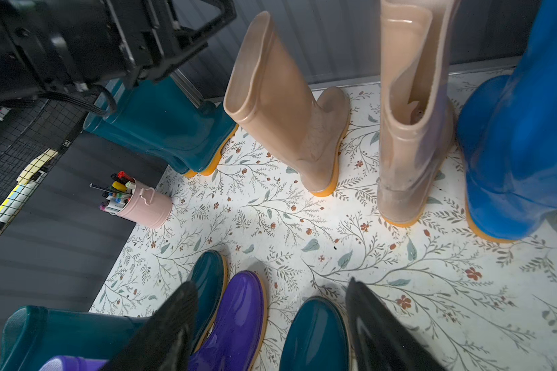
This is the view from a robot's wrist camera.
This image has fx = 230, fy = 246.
Input: What is the projected distance from the fingertips to the beige boot @ 299,126 along the approach direction (centimeters)?
Output: 24.4 cm
Input: Do we move right or left to line up with the bright blue boot @ 532,126?
Output: right
Input: I need to line up with the beige boot @ 299,126. How far sideways (centimeters)?
Output: right 3.2 cm
Input: Teleop question: on the wrist feed, do I drive up or down to aim at the bright blue boot @ 532,126?
Output: up
Input: How far to go forward till I'm level with the bright blue boot @ 532,126 (centimeters)?
Output: 8.9 cm
